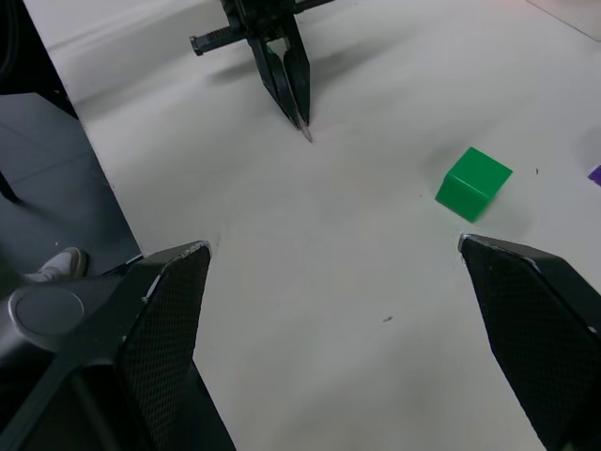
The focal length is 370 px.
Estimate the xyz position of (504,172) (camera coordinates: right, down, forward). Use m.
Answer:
(0.119, -0.029, 0.214)

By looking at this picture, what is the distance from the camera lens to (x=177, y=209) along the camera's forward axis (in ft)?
0.821

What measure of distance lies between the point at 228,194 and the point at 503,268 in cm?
19.8

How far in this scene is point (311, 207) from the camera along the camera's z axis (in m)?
0.244

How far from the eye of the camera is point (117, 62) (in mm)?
333

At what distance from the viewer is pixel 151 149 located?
0.912 ft

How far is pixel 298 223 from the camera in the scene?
0.782 feet

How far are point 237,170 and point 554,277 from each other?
220 mm

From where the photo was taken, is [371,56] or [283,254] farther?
[371,56]

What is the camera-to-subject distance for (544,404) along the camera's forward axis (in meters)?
0.069

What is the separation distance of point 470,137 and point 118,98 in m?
0.283

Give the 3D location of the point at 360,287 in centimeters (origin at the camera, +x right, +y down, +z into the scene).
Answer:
(3.4, 3.8, 21.4)

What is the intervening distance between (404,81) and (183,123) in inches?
7.01

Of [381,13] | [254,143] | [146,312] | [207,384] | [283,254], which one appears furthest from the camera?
[381,13]

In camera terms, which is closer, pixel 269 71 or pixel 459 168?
pixel 459 168

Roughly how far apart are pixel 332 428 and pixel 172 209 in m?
0.167

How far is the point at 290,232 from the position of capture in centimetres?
23.6

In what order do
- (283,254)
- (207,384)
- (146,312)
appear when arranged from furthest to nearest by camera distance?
(283,254)
(207,384)
(146,312)

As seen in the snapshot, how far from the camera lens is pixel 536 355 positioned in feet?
0.231

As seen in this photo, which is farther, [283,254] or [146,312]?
[283,254]

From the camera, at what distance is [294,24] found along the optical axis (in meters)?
0.267

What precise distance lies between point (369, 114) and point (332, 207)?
0.086 metres

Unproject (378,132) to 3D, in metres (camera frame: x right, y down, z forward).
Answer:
(0.057, -0.065, 0.270)
